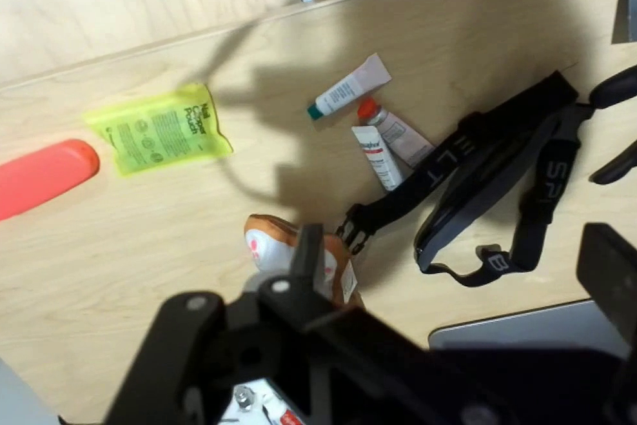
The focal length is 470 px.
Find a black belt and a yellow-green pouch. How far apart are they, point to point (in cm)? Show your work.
Black belt: pixel (525, 130), depth ≈ 38.1 cm
Yellow-green pouch: pixel (160, 132), depth ≈ 37.6 cm
Gap in the image plane ≈ 29.1 cm
Depth gap = 38.1 - 37.6 = 0.5 cm
Distance = √(gap in the image plane² + depth gap²) = √(29.1² + 0.5²) = 29.1 cm
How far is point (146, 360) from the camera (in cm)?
8.9
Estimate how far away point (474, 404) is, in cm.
7.1
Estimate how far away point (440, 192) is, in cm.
42.3
